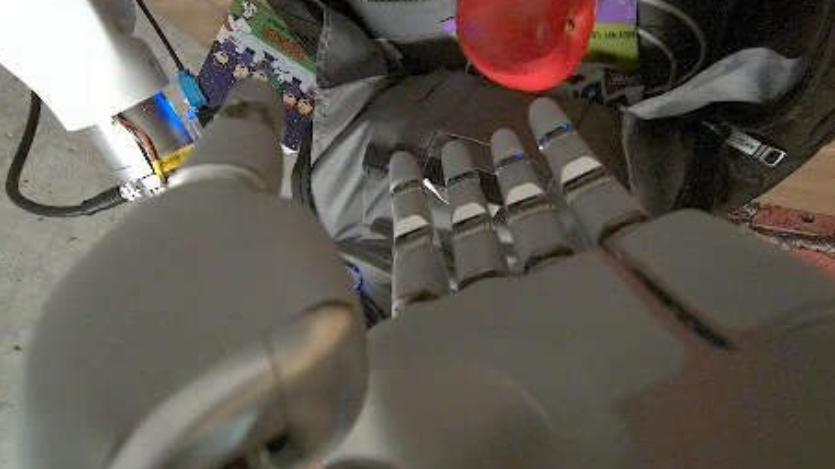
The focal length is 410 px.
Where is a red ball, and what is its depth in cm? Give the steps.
Position in the image: (526, 8)
Opposite edges: (457, 15), (594, 15)
Size in the image = 594 − 457 = 137 px
True size ≈ 7.7 cm
Depth = focal length × true size ÷ size in the image = 410 × 7.7 ÷ 137 = 23.0 cm
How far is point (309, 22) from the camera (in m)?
0.317
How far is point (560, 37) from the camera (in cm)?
22.4
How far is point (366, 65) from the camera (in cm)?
33.7
